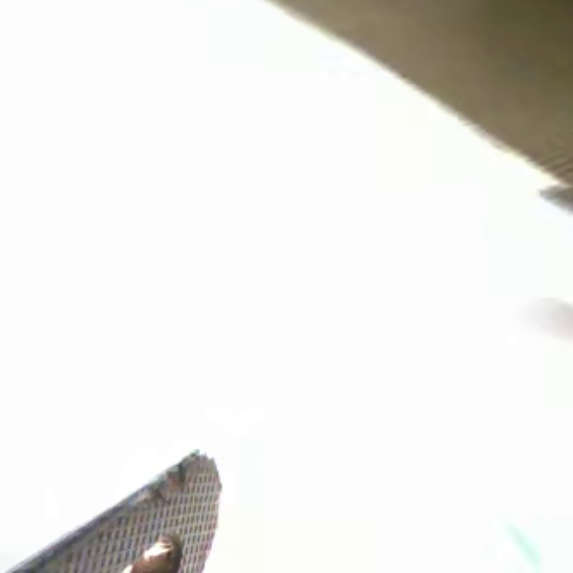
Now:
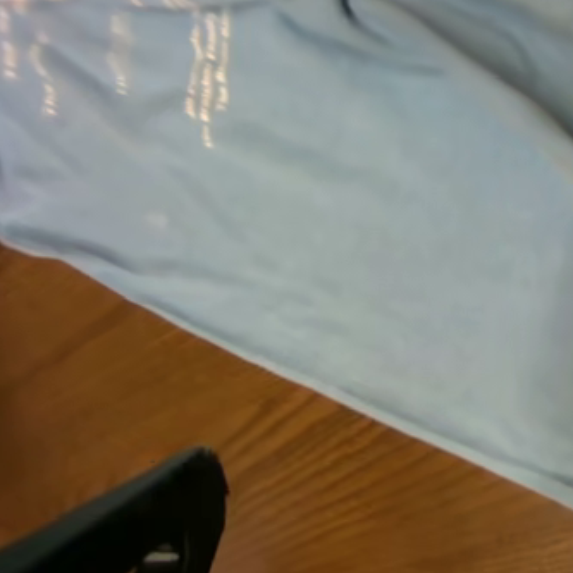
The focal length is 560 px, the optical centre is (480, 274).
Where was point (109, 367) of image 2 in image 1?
out of view
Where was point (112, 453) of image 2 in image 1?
out of view
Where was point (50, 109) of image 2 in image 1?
out of view
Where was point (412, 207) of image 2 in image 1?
out of view
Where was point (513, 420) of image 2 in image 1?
out of view
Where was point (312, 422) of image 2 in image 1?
out of view
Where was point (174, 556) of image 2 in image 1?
on the gripper
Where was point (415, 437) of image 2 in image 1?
out of view
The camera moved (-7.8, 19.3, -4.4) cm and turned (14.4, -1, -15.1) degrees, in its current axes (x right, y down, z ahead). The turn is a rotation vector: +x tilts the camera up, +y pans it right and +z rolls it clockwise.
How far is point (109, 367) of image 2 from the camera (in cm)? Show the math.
Same point in image 1: out of view, so can't triangulate
Estimated depth ~ 35.5 cm
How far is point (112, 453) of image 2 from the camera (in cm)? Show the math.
Same point in image 1: out of view, so can't triangulate
Estimated depth ~ 37.9 cm
